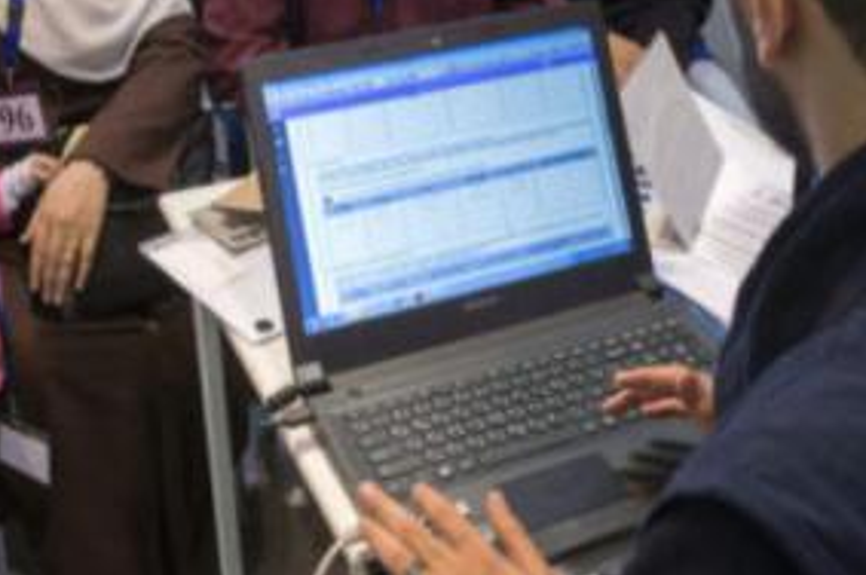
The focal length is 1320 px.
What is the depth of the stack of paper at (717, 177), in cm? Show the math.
Edge pixels: (660, 33), (727, 322)
Real span ~ 34.0 cm
Apparent span = sqrt((727 - 660)**2 + (322 - 33)**2) = 297 px
Depth = focal length * real span / apparent span = 1320 * 34.0 / 297 = 151.1 cm
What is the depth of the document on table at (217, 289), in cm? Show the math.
Edge pixels: (161, 235), (282, 334)
Real span ~ 17.5 cm
Apparent span = sqrt((282 - 161)**2 + (334 - 235)**2) = 156 px
Depth = focal length * real span / apparent span = 1320 * 17.5 / 156 = 148.1 cm
